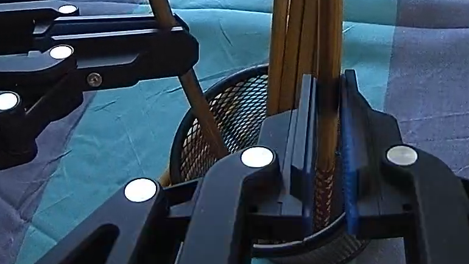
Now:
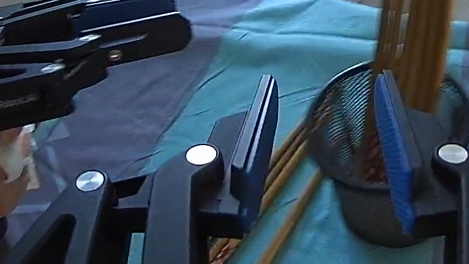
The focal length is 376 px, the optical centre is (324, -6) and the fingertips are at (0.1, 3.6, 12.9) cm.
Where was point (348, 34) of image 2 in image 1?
[261, 7]
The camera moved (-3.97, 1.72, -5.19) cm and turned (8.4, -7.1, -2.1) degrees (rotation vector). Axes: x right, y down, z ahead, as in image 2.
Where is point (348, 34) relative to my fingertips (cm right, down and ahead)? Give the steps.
Match in image 1: (261, 7)
Lens distortion: small
With the camera's turn undone = (261, 7) rotated by (-8.4, 7.1, 2.1) degrees = (306, 61)
Parallax in x = 306 - 348 = -42 px
Pixels from centre = 306 - 324 = -18 px
Depth = (focal length * move right - pixels from centre * move ahead) / parallax = (376 * (-3.97) - (-18) * (-5.19)) / (-42) = (-1492.72 - 93.42) / (-42) = -1586.14 / (-42) = 37.8 cm
Right of the camera = (x - centre x) * depth / focal length = (348 - 324) * 37.8 / 376 = 2.4 cm
Down from the camera = (y - centre y) * depth / focal length = (34 - (-6)) * 37.8 / 376 = 4.0 cm
From the fingertips = (right, down, depth) - fingertips = (2.4, 4.0, 37.8) - (0.1, 3.6, 12.9) = (2.3, 0.4, 24.9) cm
Would closing now pinch that exact spot? no
